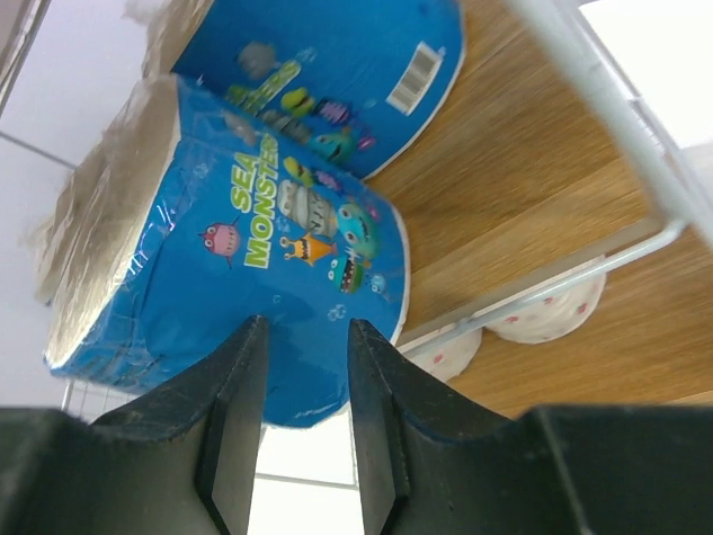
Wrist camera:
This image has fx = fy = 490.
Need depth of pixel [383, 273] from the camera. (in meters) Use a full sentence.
In this image, the depth of pixel [383, 273] is roughly 0.168m.
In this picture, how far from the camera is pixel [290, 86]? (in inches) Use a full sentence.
Relative to the camera, pixel [290, 86] sits at a depth of 6.9in.
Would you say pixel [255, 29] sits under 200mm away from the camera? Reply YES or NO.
YES
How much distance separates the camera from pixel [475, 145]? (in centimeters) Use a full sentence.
The estimated depth of pixel [475, 145] from the camera is 18.9cm.
